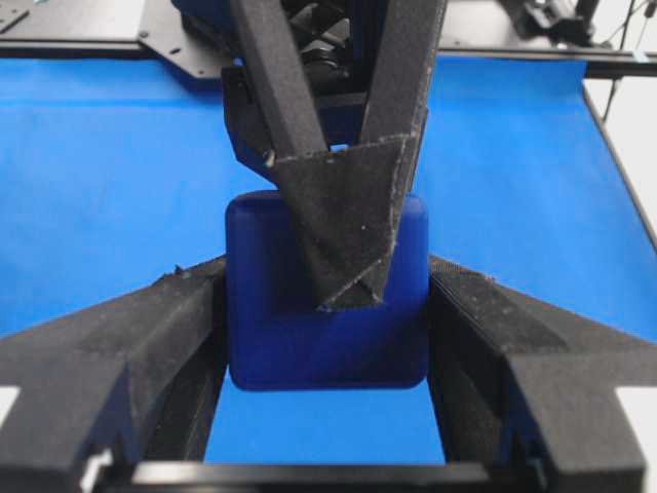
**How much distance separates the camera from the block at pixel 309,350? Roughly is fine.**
146 millimetres.

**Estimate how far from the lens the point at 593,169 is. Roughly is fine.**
546 millimetres.

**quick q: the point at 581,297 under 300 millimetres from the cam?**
No.

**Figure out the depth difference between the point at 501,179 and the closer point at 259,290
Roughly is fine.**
387 millimetres.

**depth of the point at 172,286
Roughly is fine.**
133 millimetres.

